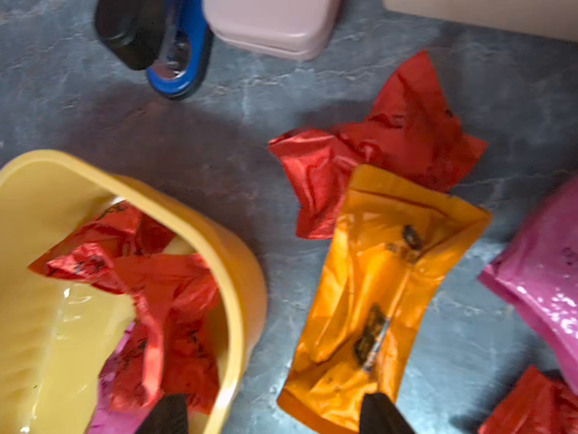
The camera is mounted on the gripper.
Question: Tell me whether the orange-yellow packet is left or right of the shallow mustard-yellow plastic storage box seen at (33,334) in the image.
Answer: right

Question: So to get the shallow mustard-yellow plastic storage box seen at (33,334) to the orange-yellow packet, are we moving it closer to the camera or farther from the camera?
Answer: closer

